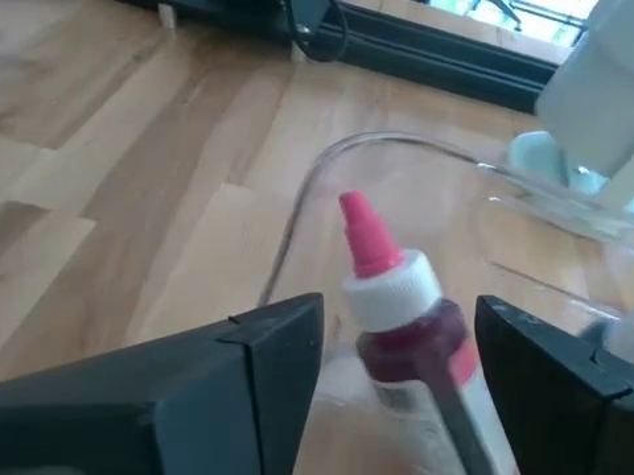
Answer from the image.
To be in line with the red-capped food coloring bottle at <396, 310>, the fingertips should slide 0.2 centimeters to the left.
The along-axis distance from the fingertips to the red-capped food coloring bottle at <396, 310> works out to 0.7 centimeters.
